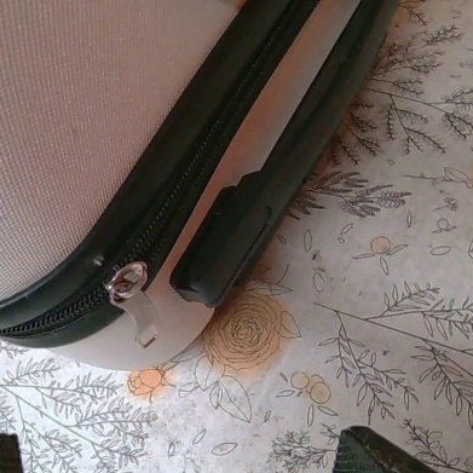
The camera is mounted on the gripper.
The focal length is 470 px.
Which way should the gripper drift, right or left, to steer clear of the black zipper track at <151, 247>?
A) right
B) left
A
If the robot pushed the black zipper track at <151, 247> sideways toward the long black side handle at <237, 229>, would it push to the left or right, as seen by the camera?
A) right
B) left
A
